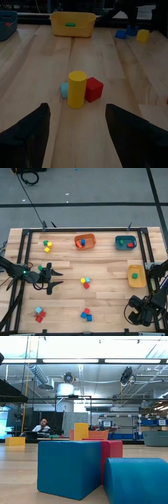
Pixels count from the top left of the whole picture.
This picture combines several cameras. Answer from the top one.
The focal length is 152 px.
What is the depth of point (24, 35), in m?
0.53
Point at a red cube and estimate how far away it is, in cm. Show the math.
Position in the image: (94, 89)
Edge pixels: (92, 101), (95, 79)
Span in the image = sqrt((95 - 92)^2 + (101 - 79)^2) = 22 px
Physical span ≈ 4.0 cm
Distance = focal length * physical span / span in the image = 152 * 4.0 / 22 = 27.6 cm
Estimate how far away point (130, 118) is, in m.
0.08
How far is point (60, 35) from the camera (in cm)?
51.8
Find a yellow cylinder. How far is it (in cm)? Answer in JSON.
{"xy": [76, 88], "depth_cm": 23.4}
